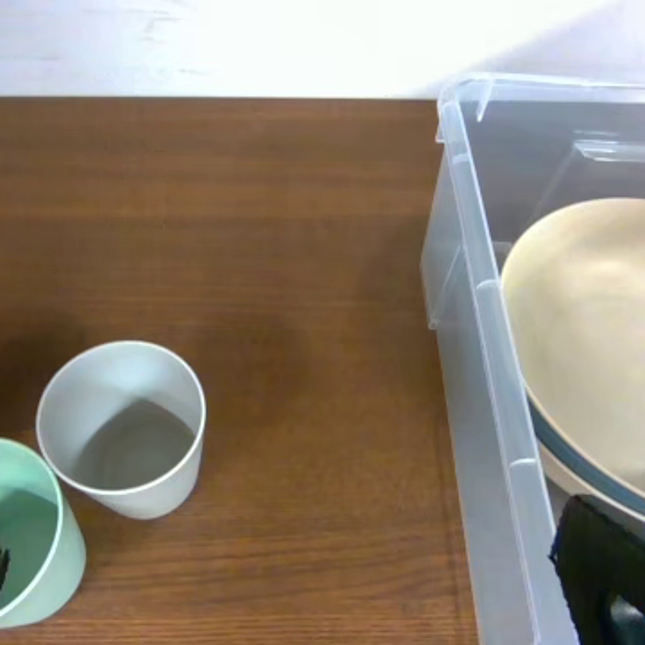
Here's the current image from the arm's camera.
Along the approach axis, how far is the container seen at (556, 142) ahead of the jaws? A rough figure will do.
~12 inches
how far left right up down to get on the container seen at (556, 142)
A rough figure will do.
Right by 6 inches, then up by 1 inch
